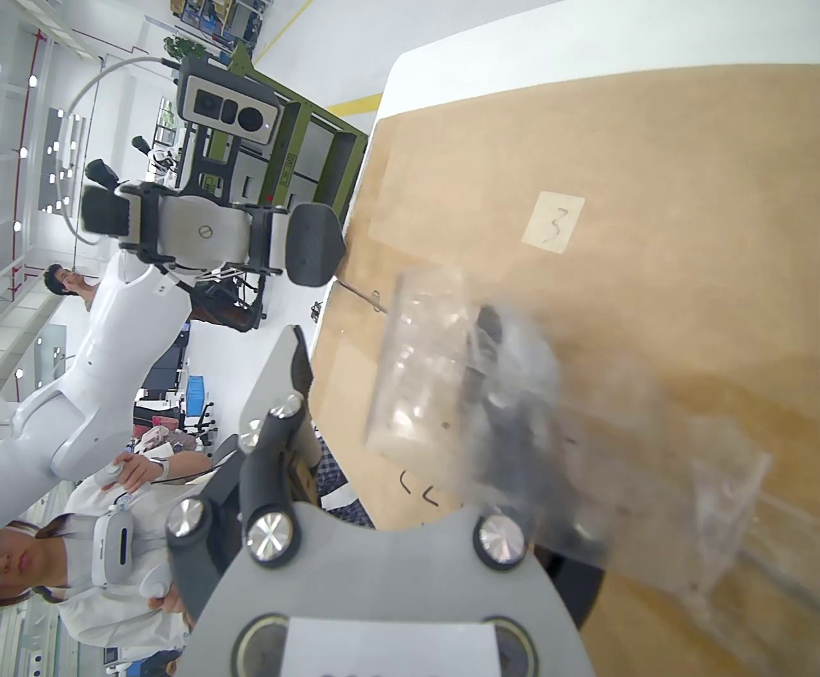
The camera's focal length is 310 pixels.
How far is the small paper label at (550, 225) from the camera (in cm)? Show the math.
True size ≈ 2.1 cm
Edges: (542, 249), (563, 193)
Size in the image = sqrt((563 - 542)^2 + (249 - 193)^2) = 60 px
Depth = focal length * true size / size in the image = 310 * 2.1 / 60 = 10.8 cm
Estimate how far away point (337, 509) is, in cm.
80.8
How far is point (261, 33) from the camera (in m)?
4.208
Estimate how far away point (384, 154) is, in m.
0.203
